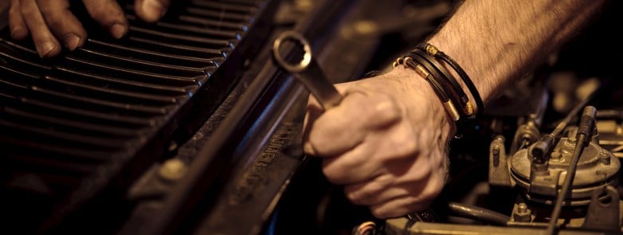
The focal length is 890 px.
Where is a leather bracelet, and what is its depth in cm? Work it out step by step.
Position in the image: (435, 85)
Endpoints: (409, 55), (462, 135)
Span in the image = √((462 - 409)² + (135 - 55)²) = 96 px
Physical span ≈ 6.7 cm
Depth = focal length × physical span / span in the image = 890 × 6.7 / 96 = 62.1 cm
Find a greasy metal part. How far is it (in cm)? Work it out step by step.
Position in the image: (558, 164)
Endpoints: (512, 178), (620, 166)
Span in the image = √((620 - 512)² + (178 - 166)²) = 109 px
Physical span ≈ 7.0 cm
Depth = focal length × physical span / span in the image = 890 × 7.0 / 109 = 57.2 cm
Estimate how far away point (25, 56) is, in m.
0.709
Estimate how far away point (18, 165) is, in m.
0.586
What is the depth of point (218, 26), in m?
0.768
